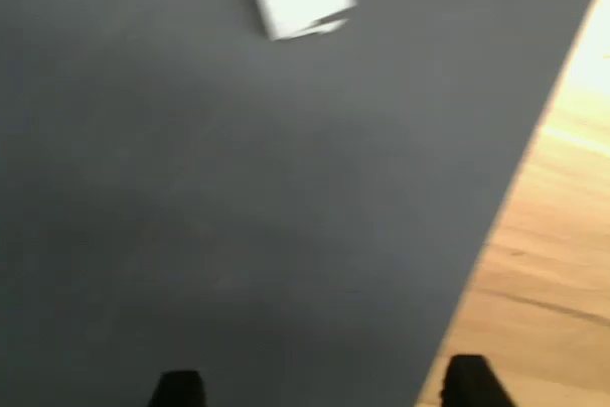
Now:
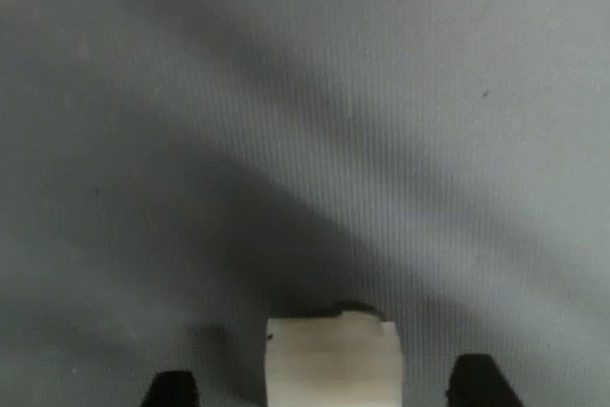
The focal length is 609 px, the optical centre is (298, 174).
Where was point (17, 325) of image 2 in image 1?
[77, 18]
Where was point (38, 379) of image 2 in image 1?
[102, 59]
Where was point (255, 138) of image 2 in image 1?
out of view
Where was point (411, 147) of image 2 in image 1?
out of view
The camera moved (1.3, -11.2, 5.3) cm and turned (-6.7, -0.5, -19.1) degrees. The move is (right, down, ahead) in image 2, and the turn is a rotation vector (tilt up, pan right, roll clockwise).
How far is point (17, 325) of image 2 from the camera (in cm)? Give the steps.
Match in image 1: (77, 18)
Lens distortion: small
With the camera's turn undone = (77, 18) rotated by (6.7, 0.5, 19.1) degrees = (151, -126)
Parallax in y = -126 − 325 = -451 px
Pixels from centre = -126 − 174 = -300 px
Depth = (focal length × move down − pixels from centre × move ahead) ÷ parallax = (609 × (-11.2) − (-300) × 5.3) ÷ (-451) = (-6820.8 − (-1590)) ÷ (-451) = -5230.8 ÷ (-451) = 11.6 cm
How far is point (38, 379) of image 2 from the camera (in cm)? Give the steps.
Match in image 1: (102, 59)
Lens distortion: small
With the camera's turn undone = (102, 59) rotated by (6.7, 0.5, 19.1) degrees = (163, -75)
Parallax in y = -75 − 379 = -454 px
Pixels from centre = -75 − 174 = -249 px
Depth = (focal length × move down − pixels from centre × move ahead) ÷ parallax = (609 × (-11.2) − (-249) × 5.3) ÷ (-454) = (-6820.8 − (-1319.7)) ÷ (-454) = -5501.1 ÷ (-454) = 12.1 cm
